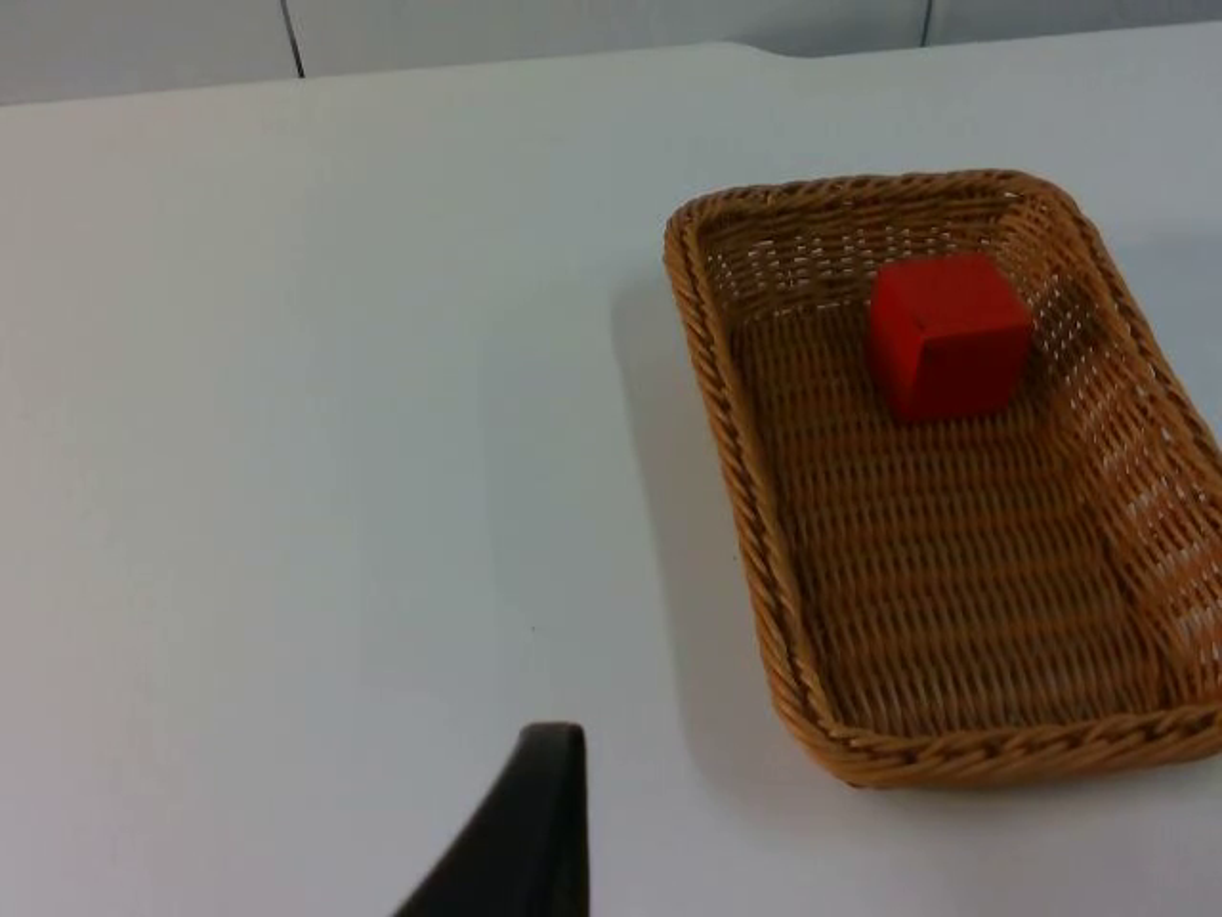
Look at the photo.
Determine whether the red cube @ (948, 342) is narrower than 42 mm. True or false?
false
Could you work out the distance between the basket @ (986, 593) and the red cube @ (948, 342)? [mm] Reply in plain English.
~102 mm
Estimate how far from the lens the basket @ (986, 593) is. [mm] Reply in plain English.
The camera is 458 mm from the basket @ (986, 593).
